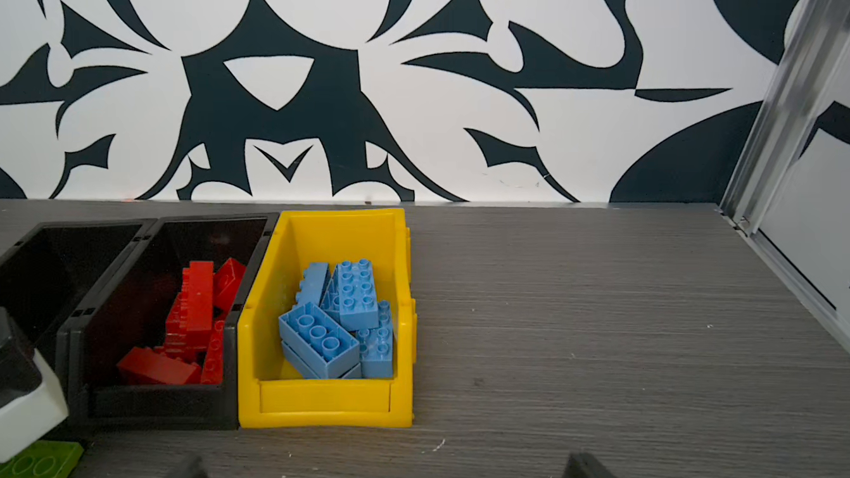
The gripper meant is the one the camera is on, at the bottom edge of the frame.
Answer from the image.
How much reach is still needed along the approach axis to get level with the blue brick at (x=321, y=342)?
[1] 7.5 inches [2] 4.6 inches
Answer: [1]
How much reach is still needed along the approach axis to get level with the black bin at (x=118, y=321)?
[1] 8.2 inches [2] 4.5 inches
Answer: [1]
How much reach is still needed along the approach axis to get level with the red lego at (x=144, y=366)?
[1] 7.5 inches [2] 4.0 inches
Answer: [1]
How much reach is still needed along the approach axis to get level with the yellow bin at (x=312, y=237)?
[1] 11.9 inches [2] 18.1 inches [3] 27.6 inches [4] 42.0 inches
Answer: [1]
Is the black bin at (x=118, y=321) on the gripper's right or left side?
[1] right [2] left
Answer: [2]
